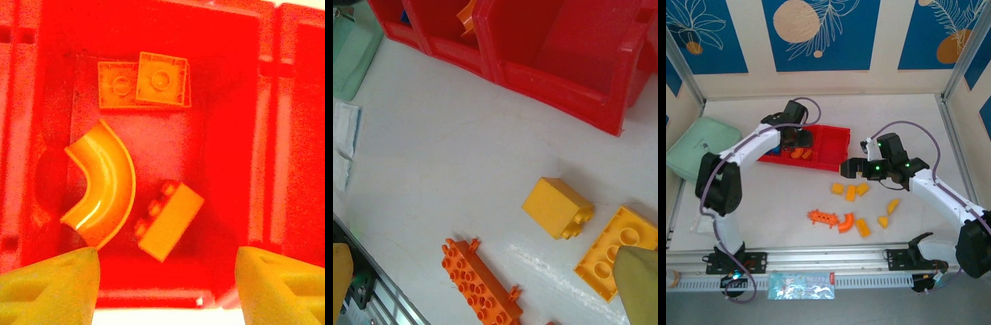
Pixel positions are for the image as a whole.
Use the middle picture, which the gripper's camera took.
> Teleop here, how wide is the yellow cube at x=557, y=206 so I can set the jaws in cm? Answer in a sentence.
I'd estimate 5.0 centimetres.
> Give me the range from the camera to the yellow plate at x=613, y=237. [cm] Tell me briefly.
Somewhere near 19.3 centimetres.
